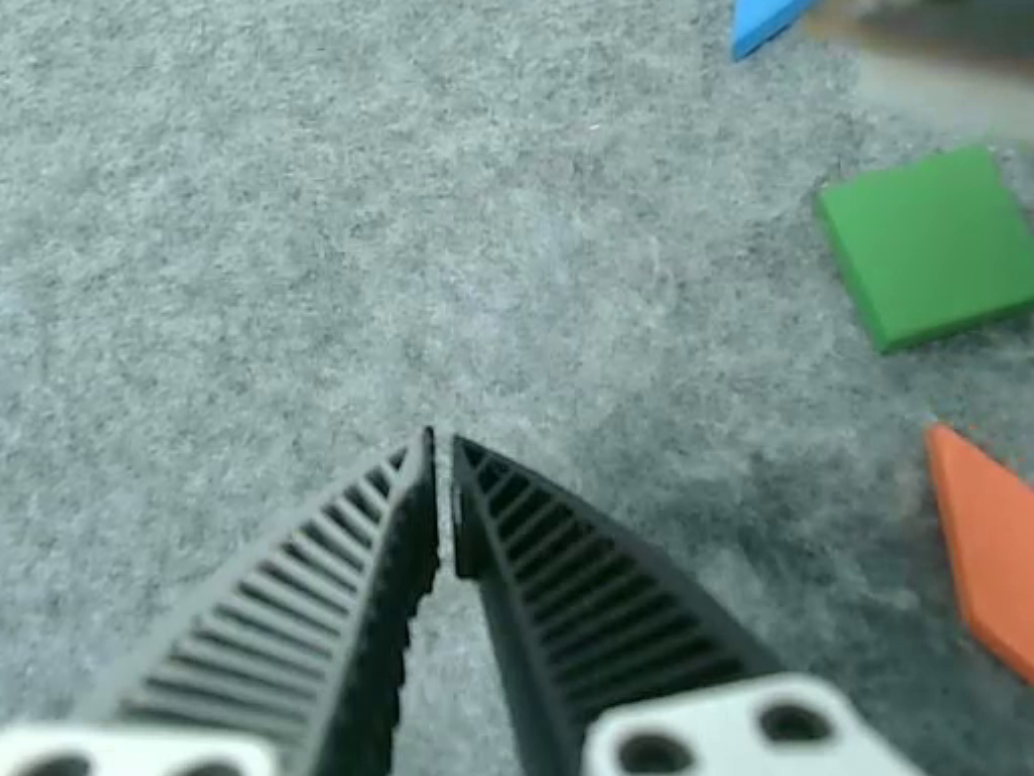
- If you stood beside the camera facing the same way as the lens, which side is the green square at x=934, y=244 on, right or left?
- right
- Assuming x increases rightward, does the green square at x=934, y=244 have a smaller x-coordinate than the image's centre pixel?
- no
